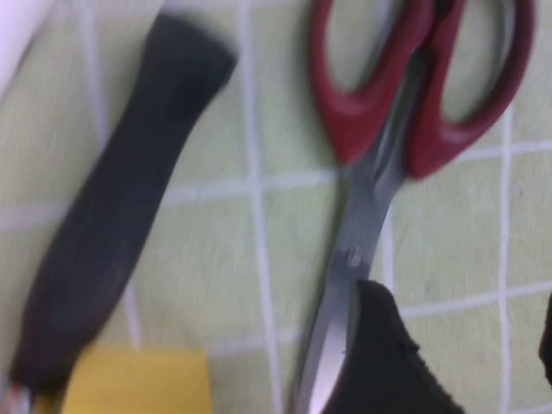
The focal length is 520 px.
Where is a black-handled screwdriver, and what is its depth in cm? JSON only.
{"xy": [122, 224], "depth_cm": 14.1}
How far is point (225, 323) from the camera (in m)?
0.161
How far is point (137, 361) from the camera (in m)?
0.150
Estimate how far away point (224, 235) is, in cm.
15.4
